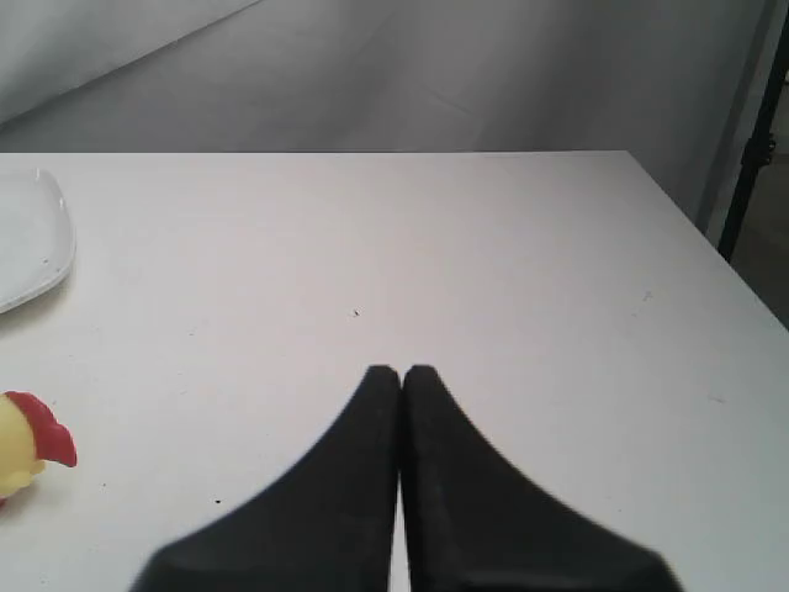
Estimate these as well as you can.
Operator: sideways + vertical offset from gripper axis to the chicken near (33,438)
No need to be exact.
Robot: 17 centimeters left, then 10 centimeters down
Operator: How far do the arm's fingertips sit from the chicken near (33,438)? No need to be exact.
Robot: about 24 centimeters
